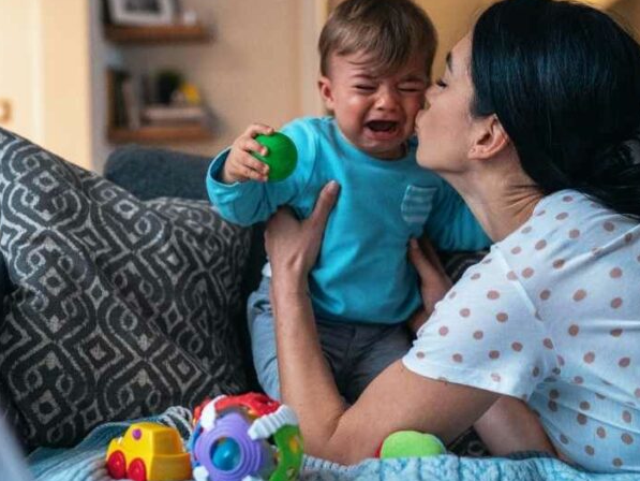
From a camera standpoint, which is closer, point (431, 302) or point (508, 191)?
point (508, 191)

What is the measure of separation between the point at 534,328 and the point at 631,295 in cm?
11

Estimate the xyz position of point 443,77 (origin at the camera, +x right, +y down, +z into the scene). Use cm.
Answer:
(17, -22, 141)

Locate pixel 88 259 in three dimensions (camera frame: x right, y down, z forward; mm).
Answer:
(-346, 28, 1511)

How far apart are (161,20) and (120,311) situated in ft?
11.2

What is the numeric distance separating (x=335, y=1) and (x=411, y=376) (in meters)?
4.85

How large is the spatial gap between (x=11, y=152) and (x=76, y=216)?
143 mm

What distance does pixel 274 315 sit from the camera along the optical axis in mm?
1557

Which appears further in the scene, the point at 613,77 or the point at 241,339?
the point at 241,339

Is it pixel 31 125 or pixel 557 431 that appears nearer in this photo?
pixel 557 431

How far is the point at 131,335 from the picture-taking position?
1501 mm

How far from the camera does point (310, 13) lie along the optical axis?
186 inches

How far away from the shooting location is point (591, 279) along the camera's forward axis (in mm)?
1169

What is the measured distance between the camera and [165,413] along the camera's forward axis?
145 centimetres

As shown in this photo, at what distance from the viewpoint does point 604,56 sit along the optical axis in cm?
123

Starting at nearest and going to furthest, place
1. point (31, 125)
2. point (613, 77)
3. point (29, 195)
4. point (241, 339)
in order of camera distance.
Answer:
point (613, 77) < point (29, 195) < point (241, 339) < point (31, 125)

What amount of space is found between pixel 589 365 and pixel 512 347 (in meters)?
0.09

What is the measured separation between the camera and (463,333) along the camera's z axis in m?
1.18

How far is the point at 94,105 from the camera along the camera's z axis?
447 cm

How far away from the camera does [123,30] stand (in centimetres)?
466

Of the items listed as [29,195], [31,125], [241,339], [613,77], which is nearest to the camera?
[613,77]

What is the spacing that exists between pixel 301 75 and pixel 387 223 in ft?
10.4

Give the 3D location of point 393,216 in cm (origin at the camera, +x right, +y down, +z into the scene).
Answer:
(12, -4, 171)
